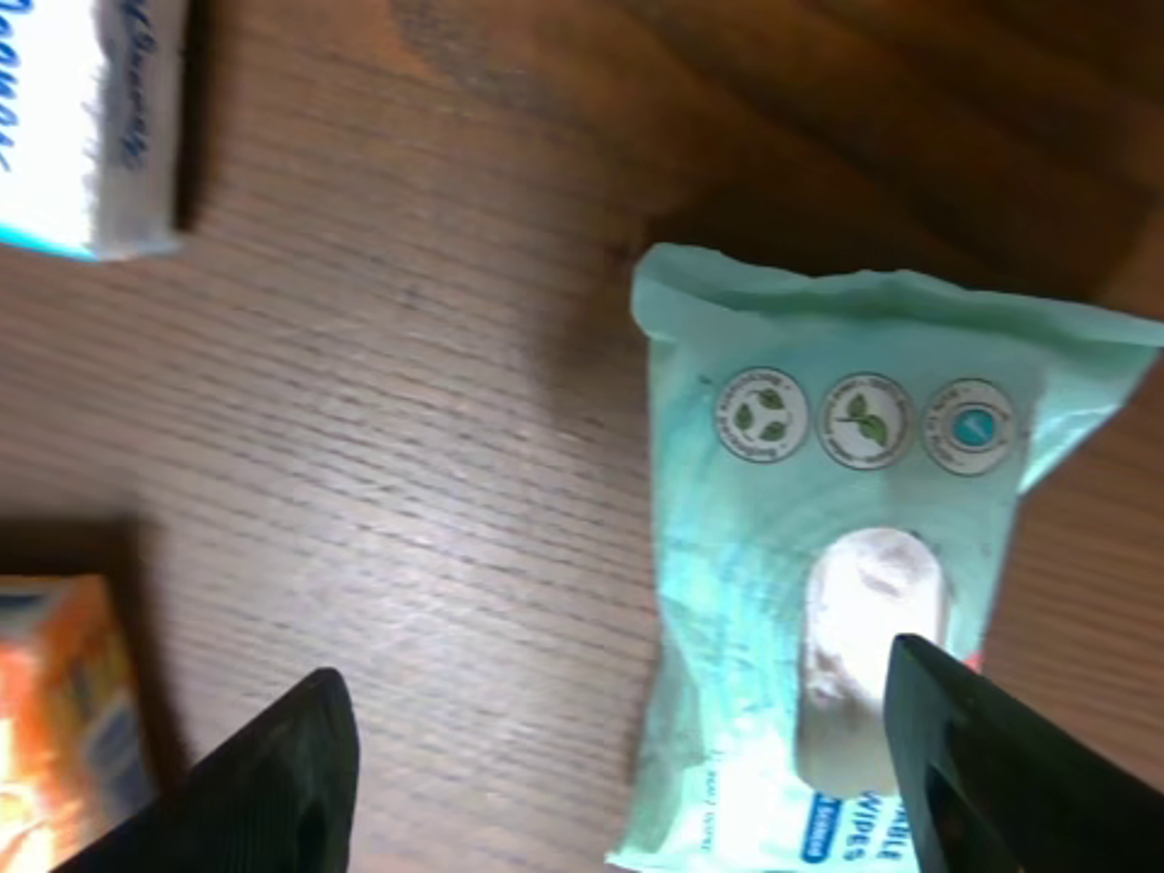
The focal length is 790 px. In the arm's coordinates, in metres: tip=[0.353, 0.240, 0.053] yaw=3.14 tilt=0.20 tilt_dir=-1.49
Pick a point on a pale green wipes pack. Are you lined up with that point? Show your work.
Pale green wipes pack: pixel (847, 558)
Where the gripper would land: (603, 542)
Error right in the picture: about 0.036 m
Error up in the picture: about 0.011 m, ignoring height (the point only appears below the landing spot because of the viewpoint)
Picture right, in the arm's axes = (cos(yaw), sin(yaw)) = (cos(3.14), sin(3.14)) = (-1.000, 0.002)
Picture up, in the arm's axes = (-sin(yaw), cos(yaw)) = (-0.002, -1.000)
Move = error right * picture right + error up * picture up = 0.036 * (-1.000, 0.002) + 0.011 * (-0.002, -1.000) = (-0.036, -0.011) m
Target = tip + move = (0.353, 0.240) + (-0.036, -0.011) = (0.317, 0.229) m
Length of the move = sqrt((-0.036)^2 + (-0.011)^2) = 0.038 m
Lined up (within 0.02 m)? 0.038 >= 0.02, so no
